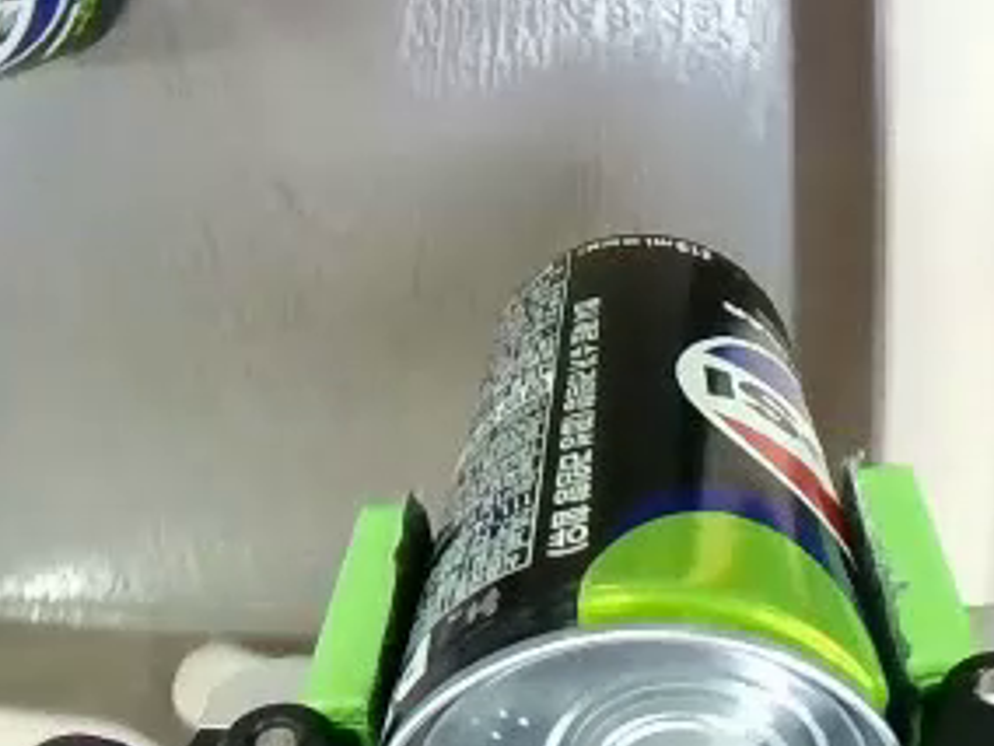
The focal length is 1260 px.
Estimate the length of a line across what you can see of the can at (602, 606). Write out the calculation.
Real size ≈ 4.2 cm
Opposite edges: (413, 628), (855, 579)
Size in the image = √((855 - 413)² + (628 - 579)²) = 445 px
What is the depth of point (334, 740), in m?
0.102
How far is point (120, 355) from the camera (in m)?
0.310
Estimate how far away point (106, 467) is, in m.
0.317
